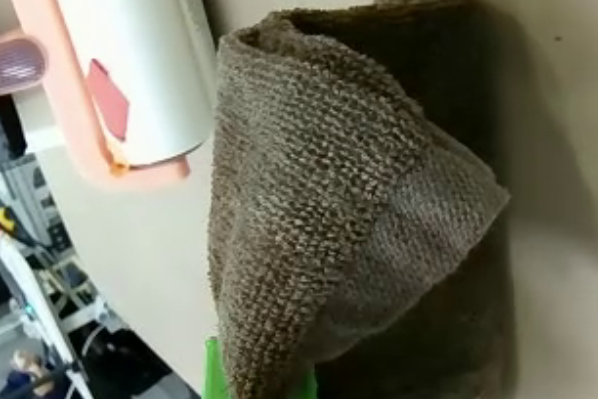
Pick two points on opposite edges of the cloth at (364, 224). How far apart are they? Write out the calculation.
Physical size ≈ 5.1 cm
Opposite edges: (209, 221), (491, 227)
Apparent size = sqrt((491 - 209)^2 + (227 - 221)^2) = 282 px
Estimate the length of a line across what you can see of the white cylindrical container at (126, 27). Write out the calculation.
Physical size ≈ 4.4 cm
Opposite edges: (76, 44), (181, 10)
Apparent size = sqrt((181 - 76)^2 + (44 - 10)^2) = 110 px
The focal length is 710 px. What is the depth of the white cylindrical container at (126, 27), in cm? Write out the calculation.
Depth = focal length * physical size / apparent size = 710 * 4.4 / 110 = 28.4 cm
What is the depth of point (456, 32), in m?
0.173
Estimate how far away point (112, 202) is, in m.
0.566
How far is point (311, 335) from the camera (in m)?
0.118
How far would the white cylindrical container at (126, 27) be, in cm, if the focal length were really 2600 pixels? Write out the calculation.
Depth = focal length * physical size / apparent size = 2600 * 4.4 / 110 = 104.0 cm
